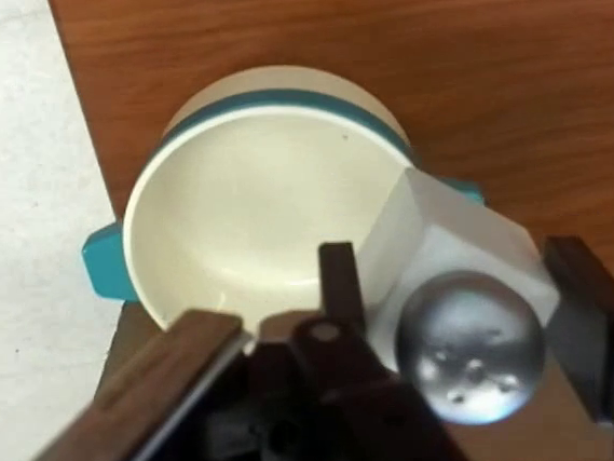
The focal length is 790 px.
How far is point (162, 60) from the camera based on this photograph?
0.332 meters

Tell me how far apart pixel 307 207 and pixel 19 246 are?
939 millimetres

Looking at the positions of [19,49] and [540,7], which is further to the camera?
[19,49]

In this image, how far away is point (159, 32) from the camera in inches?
12.85

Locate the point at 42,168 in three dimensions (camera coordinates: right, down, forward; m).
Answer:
(-0.377, -0.088, 1.134)

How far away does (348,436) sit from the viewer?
0.310 feet

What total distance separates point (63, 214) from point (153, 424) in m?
1.121

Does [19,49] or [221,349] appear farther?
[19,49]

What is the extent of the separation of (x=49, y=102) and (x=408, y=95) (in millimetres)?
853

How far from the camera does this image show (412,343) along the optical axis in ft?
0.505

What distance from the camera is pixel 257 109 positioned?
28.0 cm

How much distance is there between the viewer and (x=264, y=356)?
0.127 m

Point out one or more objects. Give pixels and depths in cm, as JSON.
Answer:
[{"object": "salt cellar", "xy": [471, 234], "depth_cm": 16.2}]

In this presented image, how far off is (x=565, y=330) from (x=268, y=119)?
0.206 metres

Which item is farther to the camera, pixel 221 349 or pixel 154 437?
pixel 221 349

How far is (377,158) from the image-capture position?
0.345 metres

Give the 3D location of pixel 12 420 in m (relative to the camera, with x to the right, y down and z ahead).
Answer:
(-0.504, 0.325, 1.374)

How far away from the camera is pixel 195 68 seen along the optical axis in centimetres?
33.4
